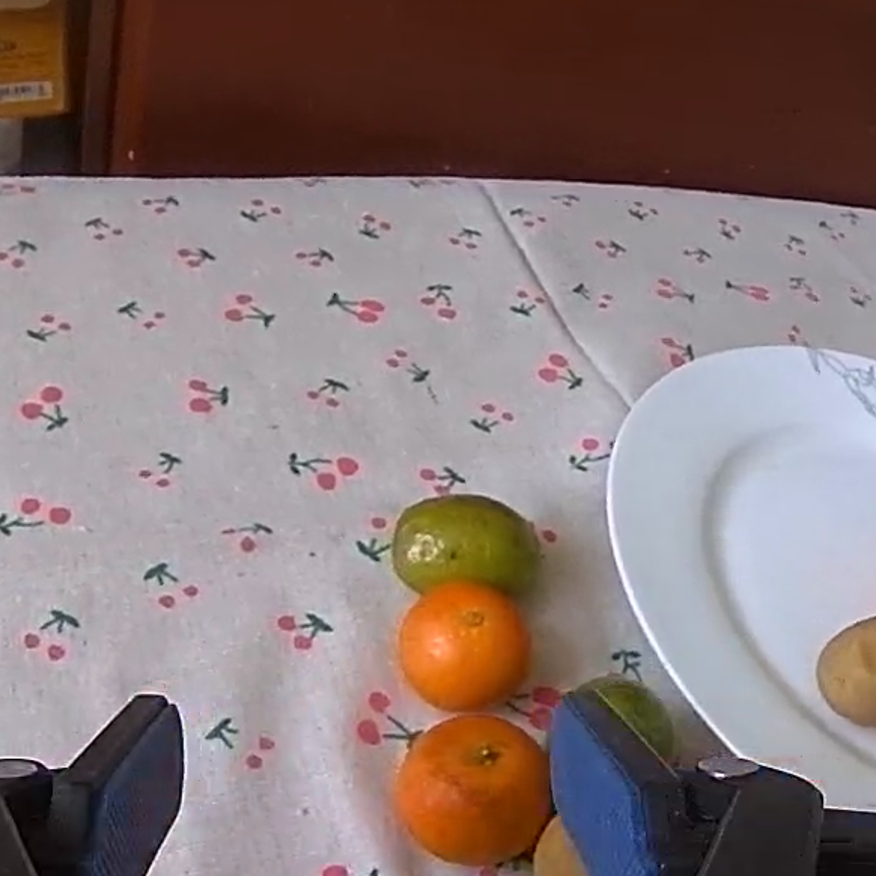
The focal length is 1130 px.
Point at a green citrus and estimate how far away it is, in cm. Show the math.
Pixel: (456, 538)
Opposite edges: (393, 542), (538, 544)
Span in the image = √((538 − 393)² + (544 − 542)²) = 145 px
Physical span ≈ 3.5 cm
Distance = focal length × physical span / span in the image = 1130 × 3.5 / 145 = 27.3 cm
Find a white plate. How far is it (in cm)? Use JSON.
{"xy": [774, 476], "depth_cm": 32.5}
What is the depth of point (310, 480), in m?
0.298
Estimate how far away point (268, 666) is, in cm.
25.1
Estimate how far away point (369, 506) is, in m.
0.294
